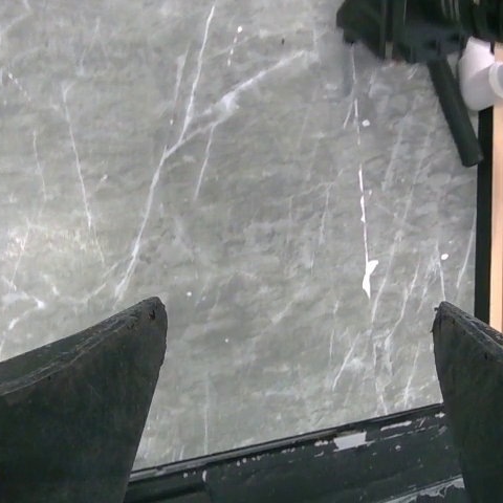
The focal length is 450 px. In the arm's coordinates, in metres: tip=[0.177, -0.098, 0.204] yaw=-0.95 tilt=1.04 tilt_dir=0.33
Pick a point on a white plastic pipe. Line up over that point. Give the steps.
White plastic pipe: at (493, 79)
Going straight down, the gripper lands at: (191, 299)
Gap right in the picture ≈ 0.242 m
Gap up in the picture ≈ 0.194 m
Picture right, in the arm's axes = (cos(yaw), sin(yaw)) = (cos(-0.95), sin(-0.95)) = (0.582, -0.813)
Picture up, in the arm's axes = (-sin(yaw), cos(yaw)) = (0.813, 0.582)
Move = gap right × picture right + gap up × picture up = 0.242 × (0.582, -0.813) + 0.194 × (0.813, 0.582) = (0.299, -0.084) m
New position = tip + move = (0.177, -0.098) + (0.299, -0.084) = (0.476, -0.182) m
Distance to move = √(0.299² + (-0.084)²) = 0.311 m
Lined up before the move (within 0.02 m)? 0.311 ≥ 0.02, so no
